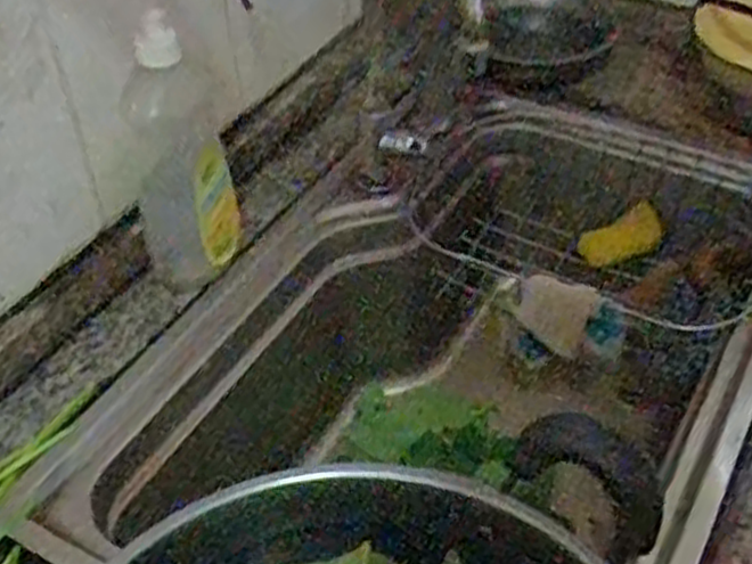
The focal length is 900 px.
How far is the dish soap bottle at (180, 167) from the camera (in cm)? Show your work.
Opposite edges: (151, 8), (203, 284)
Real span ≈ 23.5 cm
Span in the image = √((203 − 151)² + (284 − 8)²) = 281 px
Depth = focal length × real span ÷ span in the image = 900 × 23.5 ÷ 281 = 75.3 cm
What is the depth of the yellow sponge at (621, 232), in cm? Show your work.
Opposite edges: (582, 258), (659, 215)
Real span ≈ 9.9 cm
Span in the image = √((659 − 582)² + (258 − 215)²) = 88 px
Depth = focal length × real span ÷ span in the image = 900 × 9.9 ÷ 88 = 101.2 cm
